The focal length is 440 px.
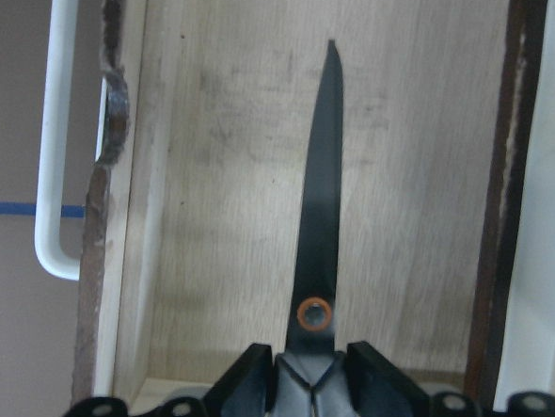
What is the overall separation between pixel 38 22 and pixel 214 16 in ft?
0.60

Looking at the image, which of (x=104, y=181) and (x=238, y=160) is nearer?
(x=104, y=181)

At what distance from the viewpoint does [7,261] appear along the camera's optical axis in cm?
36.1

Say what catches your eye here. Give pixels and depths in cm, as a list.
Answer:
- drawer floor (215,215): 26.4 cm
- blades (322,185): 13.8 cm

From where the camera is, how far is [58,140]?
223mm

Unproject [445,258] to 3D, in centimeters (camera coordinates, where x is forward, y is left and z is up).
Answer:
(27.3, -10.5, -3.1)

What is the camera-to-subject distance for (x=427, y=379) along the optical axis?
0.28m

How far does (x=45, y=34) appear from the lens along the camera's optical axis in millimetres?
342

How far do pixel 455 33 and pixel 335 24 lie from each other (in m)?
0.07

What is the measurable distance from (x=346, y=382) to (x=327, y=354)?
12 mm

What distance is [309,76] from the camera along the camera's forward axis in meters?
0.26

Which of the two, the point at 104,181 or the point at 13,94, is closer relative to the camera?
the point at 104,181

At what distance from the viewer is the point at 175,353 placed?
0.27m

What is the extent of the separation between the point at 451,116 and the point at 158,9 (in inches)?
6.90

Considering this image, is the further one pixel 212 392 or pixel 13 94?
pixel 13 94

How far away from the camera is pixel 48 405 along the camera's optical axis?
380mm

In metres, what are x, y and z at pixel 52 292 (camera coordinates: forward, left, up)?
(0.369, 0.191, -0.071)

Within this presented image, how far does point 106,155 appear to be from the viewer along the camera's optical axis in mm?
200
